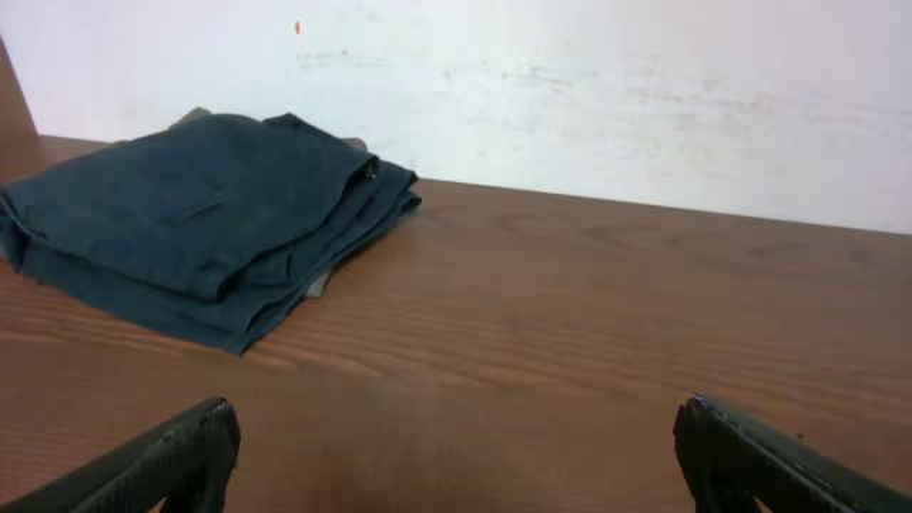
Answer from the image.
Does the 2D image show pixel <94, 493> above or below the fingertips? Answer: below
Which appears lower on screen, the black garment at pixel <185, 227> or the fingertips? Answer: the fingertips
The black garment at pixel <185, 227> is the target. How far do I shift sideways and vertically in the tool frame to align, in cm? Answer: 21.7 centimetres to the left / 6.7 centimetres down
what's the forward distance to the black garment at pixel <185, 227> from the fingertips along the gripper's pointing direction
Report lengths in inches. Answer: 10.5 inches
